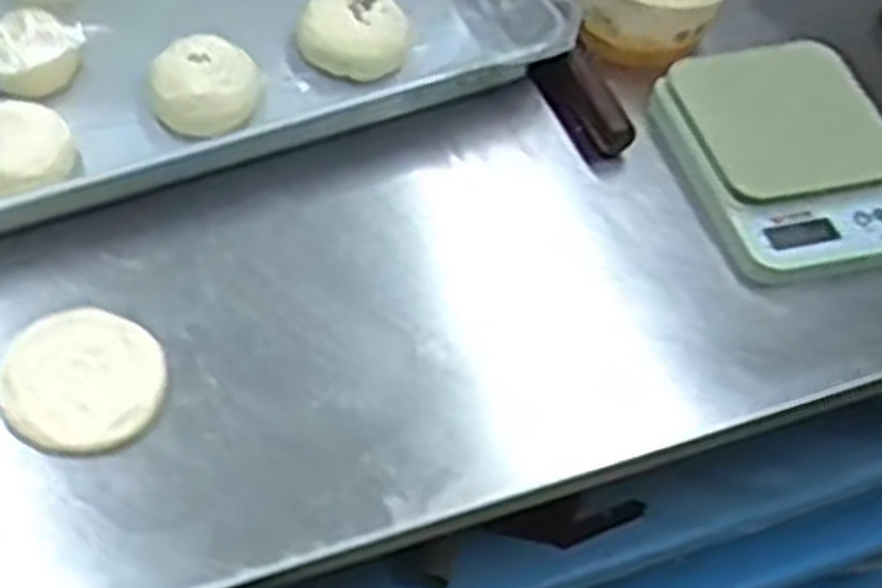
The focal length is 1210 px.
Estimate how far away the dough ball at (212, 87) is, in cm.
86.8
